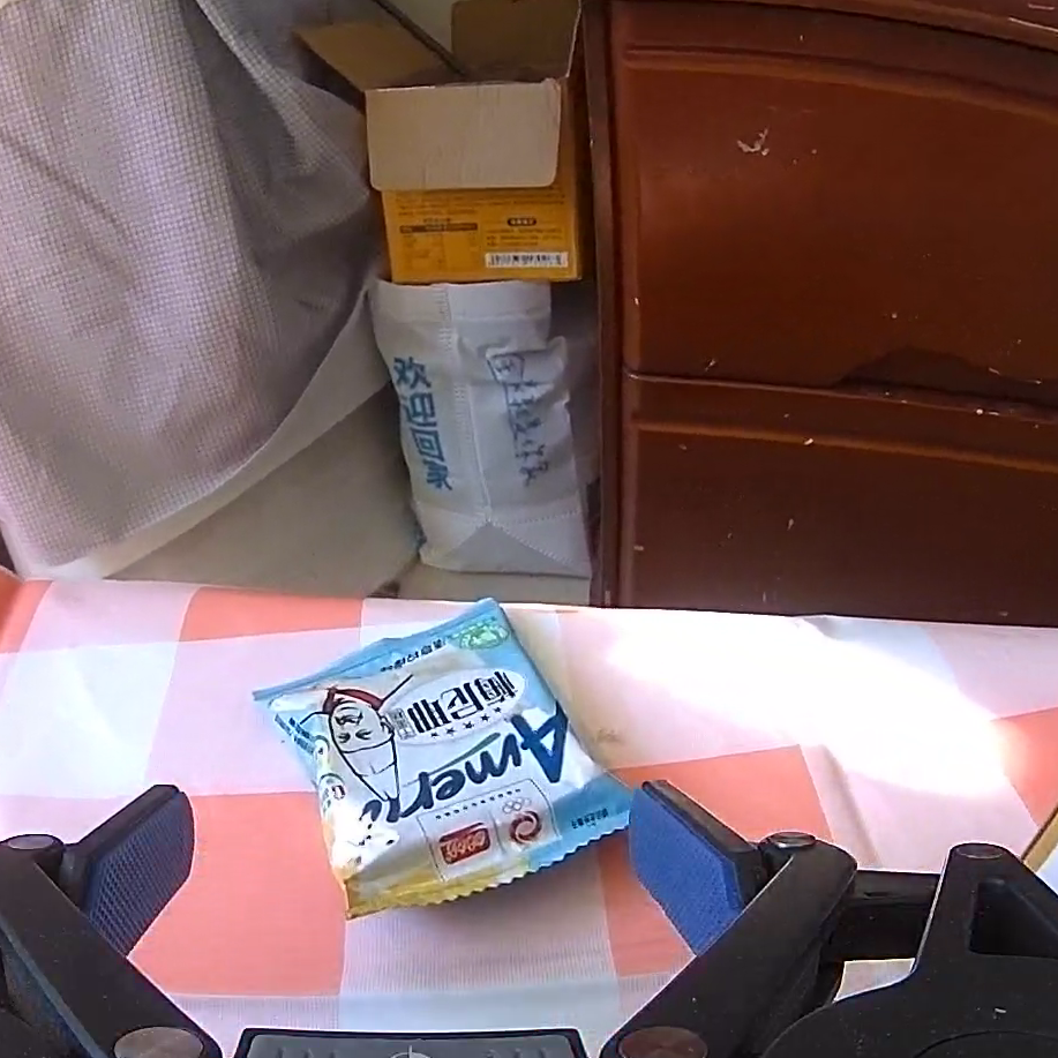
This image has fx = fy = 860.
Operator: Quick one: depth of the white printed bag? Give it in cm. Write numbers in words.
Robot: sixty-two centimetres
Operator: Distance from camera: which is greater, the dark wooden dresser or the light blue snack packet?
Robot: the dark wooden dresser
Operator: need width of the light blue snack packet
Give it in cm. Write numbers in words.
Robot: six centimetres
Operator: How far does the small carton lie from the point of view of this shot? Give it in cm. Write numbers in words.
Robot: forty-eight centimetres
